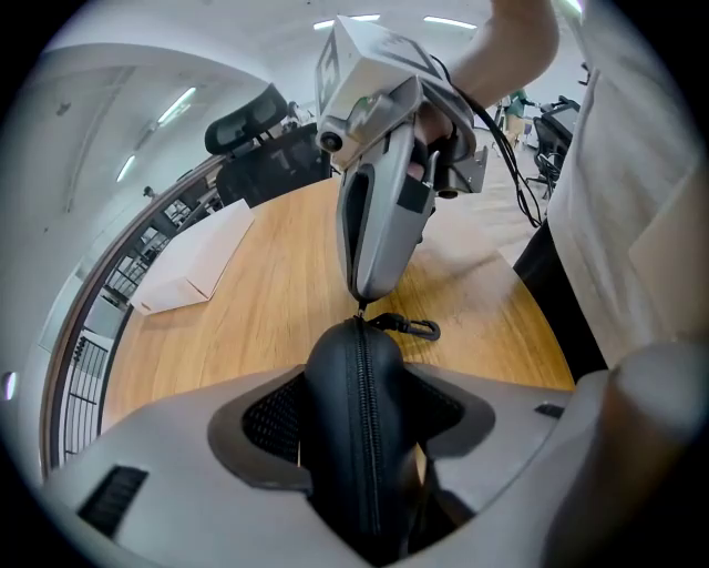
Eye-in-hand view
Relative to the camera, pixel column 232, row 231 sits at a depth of 0.285 m.
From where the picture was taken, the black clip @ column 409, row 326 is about 0.136 m away.
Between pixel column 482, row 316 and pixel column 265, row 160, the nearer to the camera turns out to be pixel column 482, row 316.
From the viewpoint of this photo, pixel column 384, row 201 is 0.080 m away.
